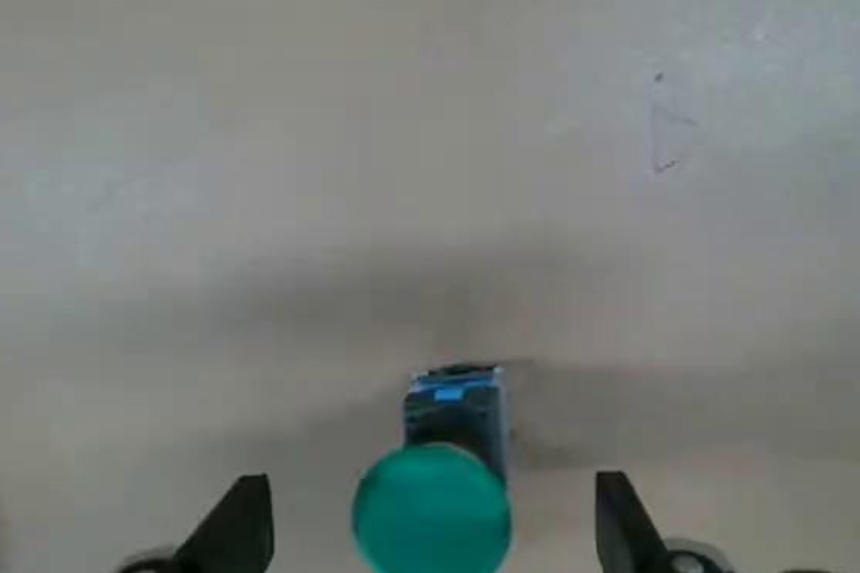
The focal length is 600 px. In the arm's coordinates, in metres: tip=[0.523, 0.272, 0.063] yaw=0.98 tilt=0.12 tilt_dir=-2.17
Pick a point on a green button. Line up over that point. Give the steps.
Green button: at (431, 515)
Where the gripper would land: (438, 480)
Error right in the picture ≈ 0.001 m
Error up in the picture ≈ 0.000 m
Picture right, in the arm's axes = (cos(yaw), sin(yaw)) = (cos(0.98), sin(0.98)) = (0.557, 0.830)
Picture up, in the arm's axes = (-sin(yaw), cos(yaw)) = (-0.830, 0.557)
Move = error right × picture right + error up × picture up = 0.001 × (0.557, 0.830) + 0.000 × (-0.830, 0.557) = (0.001, 0.001) m
Target = tip + move = (0.523, 0.272) + (0.001, 0.001) = (0.524, 0.273) m
Length of the move = √(0.001² + 0.001²) = 0.001 m
Already lined up (within 0.02 m)? 0.001 < 0.02, so yes
